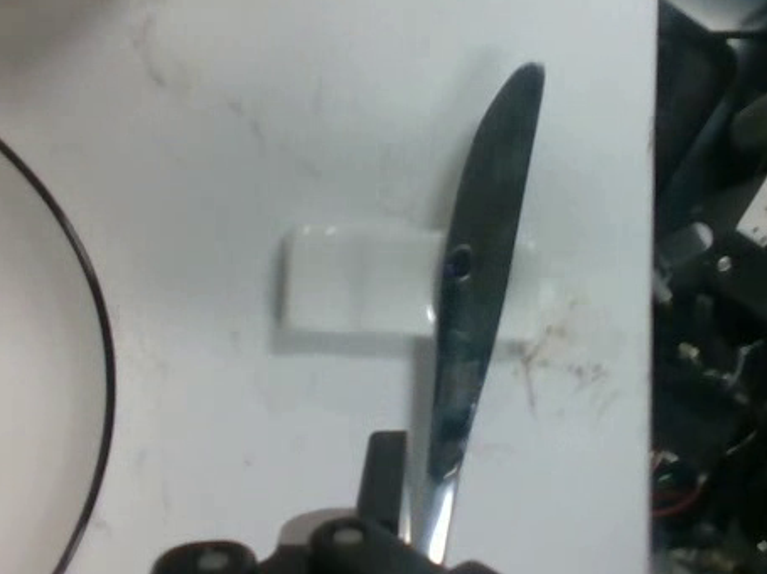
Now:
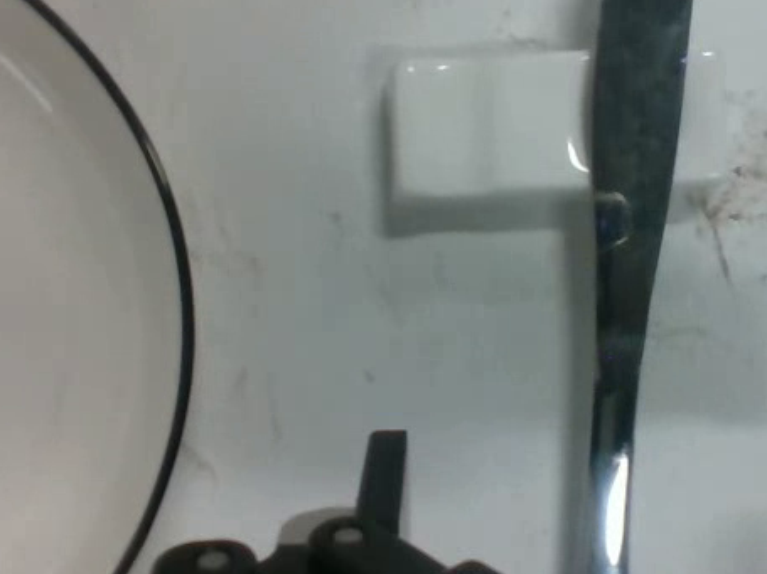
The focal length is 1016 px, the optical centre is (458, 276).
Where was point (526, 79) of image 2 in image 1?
[395, 248]
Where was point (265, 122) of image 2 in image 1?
[187, 255]
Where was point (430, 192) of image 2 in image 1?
[312, 327]
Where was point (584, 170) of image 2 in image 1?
[432, 320]
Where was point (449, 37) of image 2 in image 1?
[339, 205]
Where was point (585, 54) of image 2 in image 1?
[441, 233]
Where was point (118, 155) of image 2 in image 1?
[64, 273]
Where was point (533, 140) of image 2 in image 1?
[395, 294]
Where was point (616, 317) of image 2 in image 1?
[445, 434]
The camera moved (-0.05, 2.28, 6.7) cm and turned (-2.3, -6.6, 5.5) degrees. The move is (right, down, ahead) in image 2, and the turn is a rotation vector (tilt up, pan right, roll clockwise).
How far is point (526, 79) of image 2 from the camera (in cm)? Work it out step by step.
Match in image 1: (395, 248)
Lens distortion: small
Corrected for the turn = (395, 248) rotated by (2.3, 6.6, -5.5) degrees = (508, 208)
Disparity in y = 208 - 79 = 129 px
Pixels from centre = 208 - 276 = -68 px
Depth = (focal length * move down - pixels from centre * move ahead) / disparity = (1016 * 2.28 - (-68) * 6.7) / 129 = (2316.48 - (-455.6)) / 129 = 2772.08 / 129 = 21.5 cm
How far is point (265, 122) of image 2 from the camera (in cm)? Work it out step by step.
Match in image 1: (187, 255)
Lens distortion: small
Corrected for the turn = (187, 255) rotated by (2.3, 6.6, -5.5) degrees = (306, 235)
Disparity in y = 235 - 122 = 113 px
Pixels from centre = 235 - 276 = -41 px
Depth = (focal length * move down - pixels from centre * move ahead) / disparity = (1016 * 2.28 - (-41) * 6.7) / 113 = (2316.48 - (-274.7)) / 113 = 2591.18 / 113 = 22.9 cm
